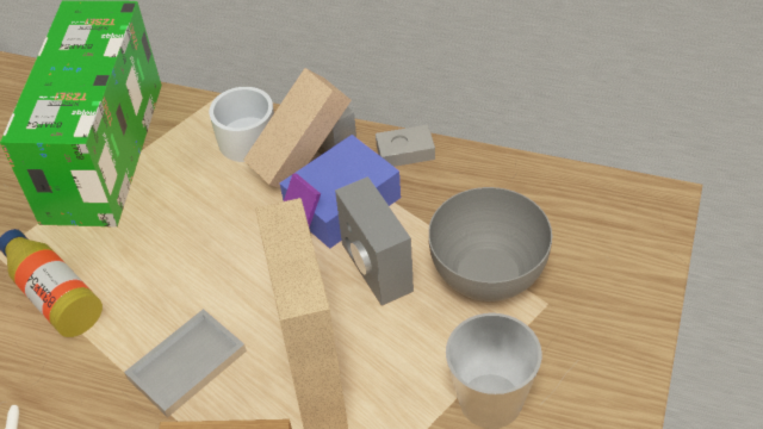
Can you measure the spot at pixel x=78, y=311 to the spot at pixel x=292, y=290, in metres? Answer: 0.315 m
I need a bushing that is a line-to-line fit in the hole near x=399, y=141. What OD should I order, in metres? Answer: 0.020 m
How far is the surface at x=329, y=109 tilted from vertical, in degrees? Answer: 1°
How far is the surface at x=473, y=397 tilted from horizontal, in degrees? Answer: 82°
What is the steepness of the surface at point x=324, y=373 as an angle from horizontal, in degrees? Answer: 90°
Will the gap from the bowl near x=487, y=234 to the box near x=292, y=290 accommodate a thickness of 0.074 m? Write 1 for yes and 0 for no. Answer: 1
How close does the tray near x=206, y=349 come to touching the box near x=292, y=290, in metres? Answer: 0.039 m
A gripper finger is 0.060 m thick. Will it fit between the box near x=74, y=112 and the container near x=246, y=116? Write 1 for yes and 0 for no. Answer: 1
